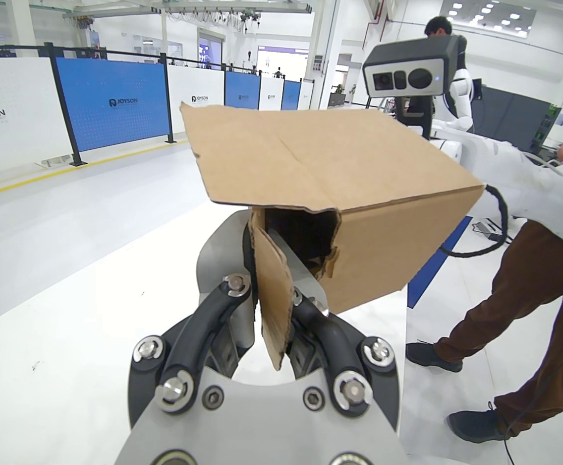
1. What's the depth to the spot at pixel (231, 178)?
9.3 cm.
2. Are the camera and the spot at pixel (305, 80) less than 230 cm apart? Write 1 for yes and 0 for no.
0
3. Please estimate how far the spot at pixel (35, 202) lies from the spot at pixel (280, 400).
256.9 cm.
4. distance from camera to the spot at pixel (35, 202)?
167.0 cm.
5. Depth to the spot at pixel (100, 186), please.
203.2 cm.
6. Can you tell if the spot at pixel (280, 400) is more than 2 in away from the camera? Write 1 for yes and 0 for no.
1
